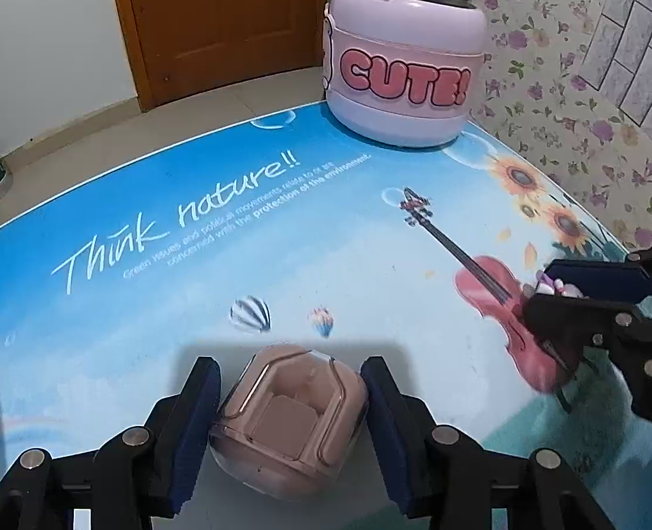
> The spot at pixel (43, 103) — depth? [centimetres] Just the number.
97.3
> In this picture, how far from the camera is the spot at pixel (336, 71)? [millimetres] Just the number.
202
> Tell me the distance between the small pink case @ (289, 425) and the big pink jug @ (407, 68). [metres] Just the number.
0.179
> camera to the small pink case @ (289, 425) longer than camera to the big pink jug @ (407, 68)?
nope
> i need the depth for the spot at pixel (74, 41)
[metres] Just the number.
0.888
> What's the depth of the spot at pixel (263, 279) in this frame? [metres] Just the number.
0.153
